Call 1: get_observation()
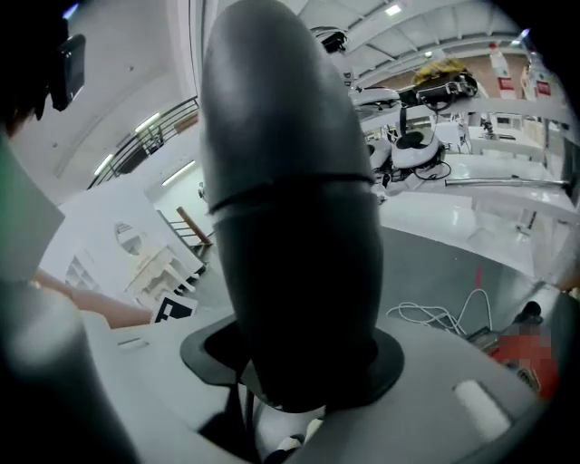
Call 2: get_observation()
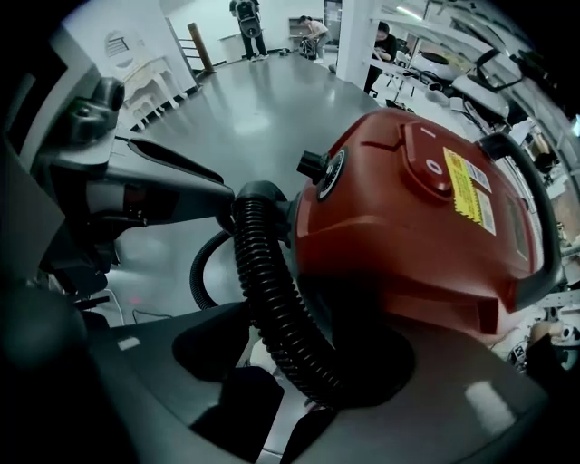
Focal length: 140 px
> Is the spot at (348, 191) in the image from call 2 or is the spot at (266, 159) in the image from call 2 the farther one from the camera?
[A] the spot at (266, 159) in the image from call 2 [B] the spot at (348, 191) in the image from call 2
A
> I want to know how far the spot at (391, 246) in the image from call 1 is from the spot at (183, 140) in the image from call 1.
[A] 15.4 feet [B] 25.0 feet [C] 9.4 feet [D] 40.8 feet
A
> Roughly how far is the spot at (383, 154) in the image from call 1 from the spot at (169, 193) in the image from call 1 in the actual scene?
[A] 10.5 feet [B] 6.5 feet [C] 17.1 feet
C
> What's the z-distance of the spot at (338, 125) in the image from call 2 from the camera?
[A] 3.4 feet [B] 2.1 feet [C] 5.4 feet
B
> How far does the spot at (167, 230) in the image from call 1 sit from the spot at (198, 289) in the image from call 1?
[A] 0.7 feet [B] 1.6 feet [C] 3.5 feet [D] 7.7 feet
C
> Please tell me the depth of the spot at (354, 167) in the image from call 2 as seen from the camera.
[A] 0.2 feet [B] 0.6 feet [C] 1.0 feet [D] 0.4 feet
A
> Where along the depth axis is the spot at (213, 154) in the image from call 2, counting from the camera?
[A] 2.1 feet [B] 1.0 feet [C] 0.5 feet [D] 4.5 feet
A
